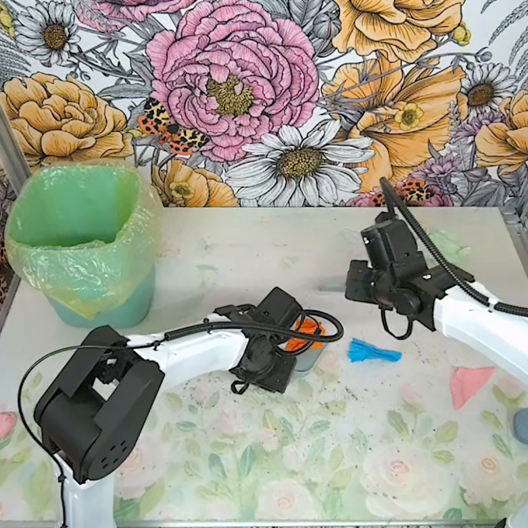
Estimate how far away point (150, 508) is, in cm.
81.4
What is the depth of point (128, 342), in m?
0.538
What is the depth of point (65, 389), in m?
0.516
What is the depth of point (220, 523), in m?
0.803
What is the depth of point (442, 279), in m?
0.638
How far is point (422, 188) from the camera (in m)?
1.232
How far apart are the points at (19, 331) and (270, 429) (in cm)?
52.9
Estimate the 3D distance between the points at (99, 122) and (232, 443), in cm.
69.8
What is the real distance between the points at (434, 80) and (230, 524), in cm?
89.2
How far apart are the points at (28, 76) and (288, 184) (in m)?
0.585
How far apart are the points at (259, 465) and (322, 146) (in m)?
0.666
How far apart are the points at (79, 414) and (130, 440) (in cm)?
5.6
